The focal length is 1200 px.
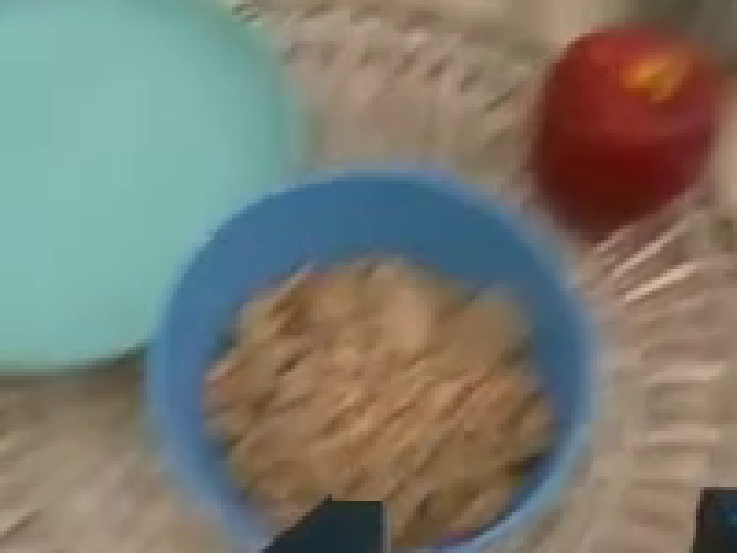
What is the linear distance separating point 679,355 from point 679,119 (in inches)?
4.00

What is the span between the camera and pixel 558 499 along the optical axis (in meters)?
0.458

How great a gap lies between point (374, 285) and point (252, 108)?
4.54 inches

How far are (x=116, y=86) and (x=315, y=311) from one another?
6.30 inches

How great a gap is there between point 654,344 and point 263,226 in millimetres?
170

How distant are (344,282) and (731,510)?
35.8 centimetres

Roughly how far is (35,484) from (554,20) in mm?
318

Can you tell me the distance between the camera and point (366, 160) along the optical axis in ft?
1.743

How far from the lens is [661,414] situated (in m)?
0.475

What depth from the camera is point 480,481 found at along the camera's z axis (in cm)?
41.6

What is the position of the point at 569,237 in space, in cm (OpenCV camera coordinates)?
(8.7, -1.6, 51.2)

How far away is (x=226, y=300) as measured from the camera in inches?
17.64

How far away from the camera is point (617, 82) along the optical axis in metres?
0.447

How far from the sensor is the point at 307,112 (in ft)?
1.786

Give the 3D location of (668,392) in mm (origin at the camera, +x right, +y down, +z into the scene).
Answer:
(123, 47, 480)

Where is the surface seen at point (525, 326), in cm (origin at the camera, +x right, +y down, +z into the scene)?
(5.9, 1.9, 44.4)

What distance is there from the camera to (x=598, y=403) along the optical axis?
18.76 inches

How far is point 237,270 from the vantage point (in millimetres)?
447
